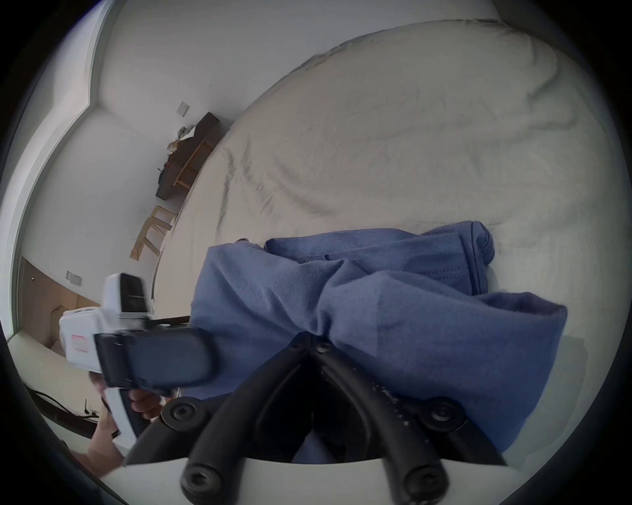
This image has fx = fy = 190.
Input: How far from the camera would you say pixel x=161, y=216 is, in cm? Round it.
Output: The distance from the camera to pixel x=161, y=216 is 149 cm.
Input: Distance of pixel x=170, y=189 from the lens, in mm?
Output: From the viewpoint of this photo, pixel x=170, y=189 is 1440 mm away.
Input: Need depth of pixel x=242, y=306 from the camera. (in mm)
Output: In this image, the depth of pixel x=242, y=306 is roughly 125 mm.
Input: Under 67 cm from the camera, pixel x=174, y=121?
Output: Nope.
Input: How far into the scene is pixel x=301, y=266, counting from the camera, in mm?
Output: In camera coordinates, pixel x=301, y=266 has a depth of 113 mm.
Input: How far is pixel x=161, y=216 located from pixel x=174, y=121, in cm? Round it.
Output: Straight-line distance, pixel x=161, y=216 to pixel x=174, y=121: 102 cm.
